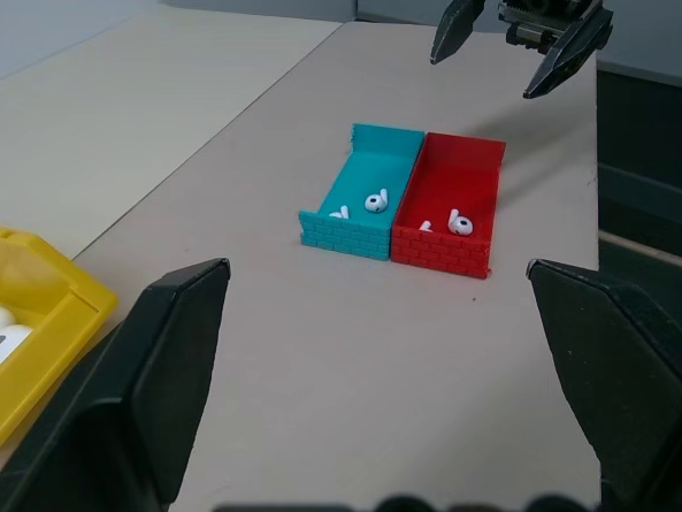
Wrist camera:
Input: What's the camera depth reading for the surface at <237, 216>?
[A] 815 mm
[B] 1716 mm
[C] 184 mm
[D] 387 mm
Output: D
Input: What's the camera depth reading for the surface at <323, 195>?
[A] 849 mm
[B] 404 mm
Output: B
Input: What's the camera depth reading for the surface at <384, 374>?
[A] 147 mm
[B] 496 mm
[C] 912 mm
[D] 270 mm
Output: D
Input: What's the camera depth reading for the surface at <452, 226>?
[A] 246 mm
[B] 174 mm
[C] 349 mm
Output: C
Input: What's the camera depth reading for the surface at <13, 83>?
[A] 1952 mm
[B] 3425 mm
[C] 1113 mm
[D] 634 mm
Output: D
